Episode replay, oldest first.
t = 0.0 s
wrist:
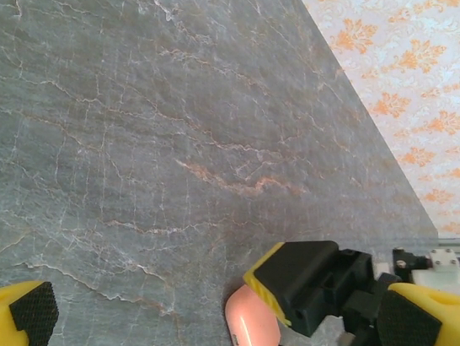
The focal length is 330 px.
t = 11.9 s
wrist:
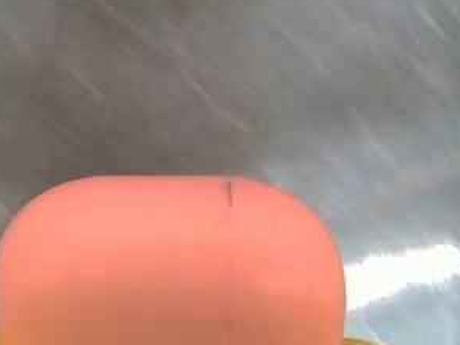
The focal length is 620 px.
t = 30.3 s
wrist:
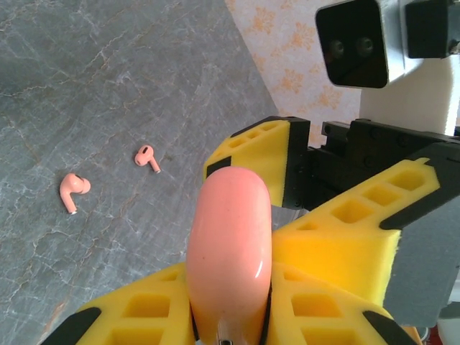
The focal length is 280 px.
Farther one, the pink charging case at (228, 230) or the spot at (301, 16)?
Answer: The spot at (301, 16)
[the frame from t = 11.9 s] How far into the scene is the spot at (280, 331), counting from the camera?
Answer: About 7.1 cm
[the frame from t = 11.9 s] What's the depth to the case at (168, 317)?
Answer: About 7.0 cm
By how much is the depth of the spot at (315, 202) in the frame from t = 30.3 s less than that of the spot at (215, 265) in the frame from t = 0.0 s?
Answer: 6.5 cm
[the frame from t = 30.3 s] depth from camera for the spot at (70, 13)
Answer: About 27.9 cm
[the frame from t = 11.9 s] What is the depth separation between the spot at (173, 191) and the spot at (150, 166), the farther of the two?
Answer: About 4.9 cm
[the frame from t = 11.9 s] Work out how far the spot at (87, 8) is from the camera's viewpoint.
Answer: About 11.2 cm
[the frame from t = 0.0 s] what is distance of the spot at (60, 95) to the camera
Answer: About 18.5 cm
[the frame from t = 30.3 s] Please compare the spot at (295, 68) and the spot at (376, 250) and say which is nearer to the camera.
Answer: The spot at (376, 250)
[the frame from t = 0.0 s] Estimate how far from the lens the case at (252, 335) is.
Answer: About 24.4 cm
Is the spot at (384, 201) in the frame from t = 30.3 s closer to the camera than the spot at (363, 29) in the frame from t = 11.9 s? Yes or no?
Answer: Yes
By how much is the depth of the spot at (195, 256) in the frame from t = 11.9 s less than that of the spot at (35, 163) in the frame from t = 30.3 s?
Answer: 14.9 cm
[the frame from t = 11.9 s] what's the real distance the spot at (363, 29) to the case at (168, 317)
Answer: About 7.6 cm
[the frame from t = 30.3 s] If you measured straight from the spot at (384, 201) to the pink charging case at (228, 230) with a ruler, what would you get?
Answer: About 6.3 cm
